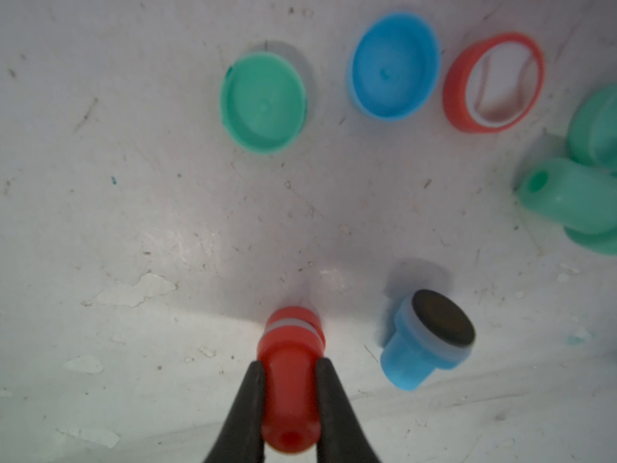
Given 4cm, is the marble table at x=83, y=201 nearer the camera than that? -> no
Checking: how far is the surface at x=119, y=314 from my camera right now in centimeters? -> Maybe 10.6cm.
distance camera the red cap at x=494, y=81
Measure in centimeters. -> About 8.3cm.
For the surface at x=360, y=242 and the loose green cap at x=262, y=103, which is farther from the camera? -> The surface at x=360, y=242 is further.
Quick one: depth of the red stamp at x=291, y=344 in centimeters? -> I'd say 9.0cm.
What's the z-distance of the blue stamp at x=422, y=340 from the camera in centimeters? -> Maybe 10.0cm.
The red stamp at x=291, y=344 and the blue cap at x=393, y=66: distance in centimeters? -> Around 9.0cm, point to point.
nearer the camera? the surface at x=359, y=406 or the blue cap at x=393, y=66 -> I'd say the blue cap at x=393, y=66.
